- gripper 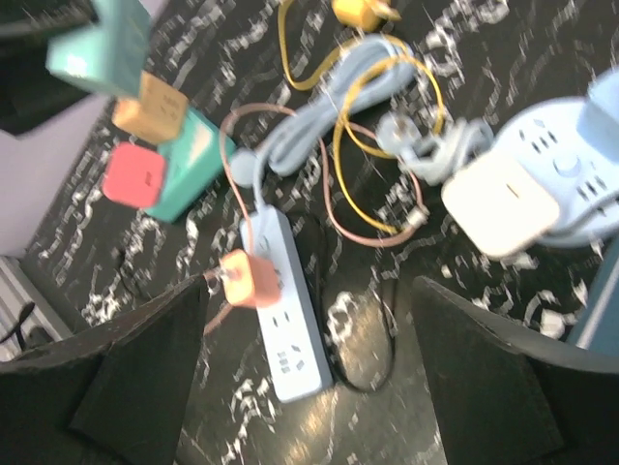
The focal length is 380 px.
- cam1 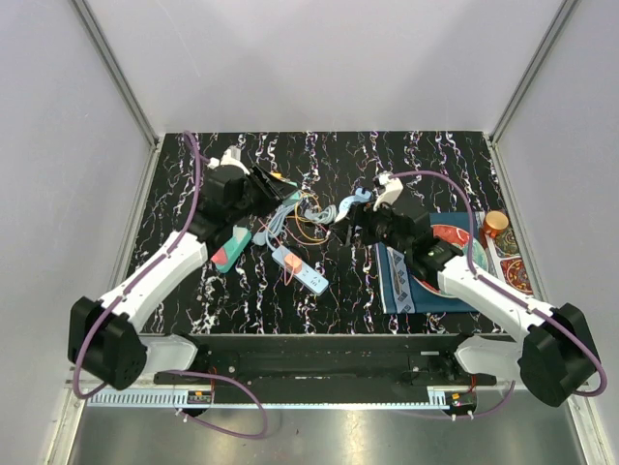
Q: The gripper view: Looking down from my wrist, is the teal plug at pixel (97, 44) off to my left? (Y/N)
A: Y
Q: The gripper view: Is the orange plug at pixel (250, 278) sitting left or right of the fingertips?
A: left
